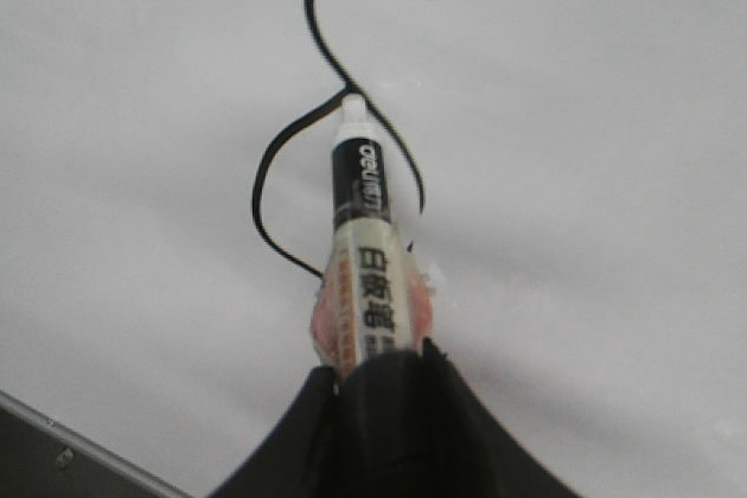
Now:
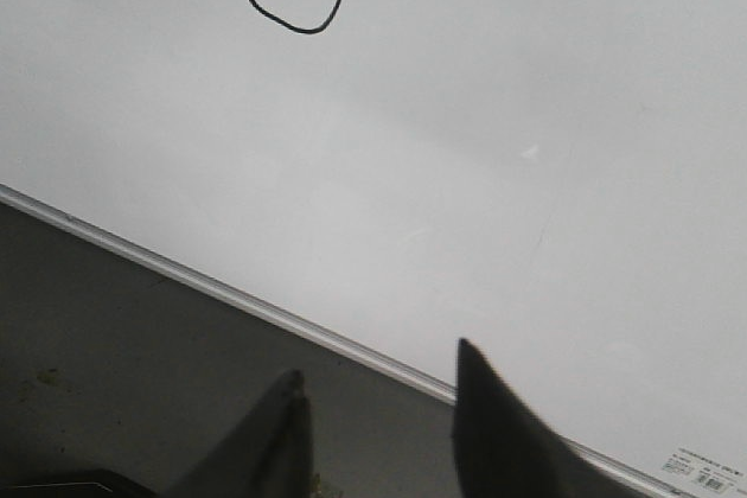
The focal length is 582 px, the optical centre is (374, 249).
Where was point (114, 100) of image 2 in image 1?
[78, 314]
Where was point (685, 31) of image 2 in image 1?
out of view
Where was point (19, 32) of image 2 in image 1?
out of view
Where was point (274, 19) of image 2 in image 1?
[294, 259]
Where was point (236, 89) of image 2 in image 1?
[242, 331]
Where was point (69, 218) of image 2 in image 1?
[44, 418]
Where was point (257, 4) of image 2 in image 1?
[268, 237]
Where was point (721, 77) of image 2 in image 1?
out of view
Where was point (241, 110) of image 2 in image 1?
[250, 355]
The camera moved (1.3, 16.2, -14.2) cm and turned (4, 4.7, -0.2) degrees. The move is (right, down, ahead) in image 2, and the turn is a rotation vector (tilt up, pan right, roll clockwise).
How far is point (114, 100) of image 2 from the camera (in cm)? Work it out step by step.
In image 1: (78, 314)
Lens distortion: small
With the camera's turn undone = (78, 314) rotated by (-4, -4.7, 0.2) degrees = (11, 358)
Shift in y = 358 - 100 = 258 px
Pixels from centre = 358 - 249 = 109 px
Depth = (focal length · move down - pixels from centre · move ahead) / shift = (582 · 16.2 - 109 · (-14.2)) / 258 = (9428.4 - (-1547.8)) / 258 = 10976.2 / 258 = 42.5 cm
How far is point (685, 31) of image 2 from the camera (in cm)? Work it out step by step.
In image 1: out of view, so can't triangulate
Depth by eye ≈ 29.8 cm
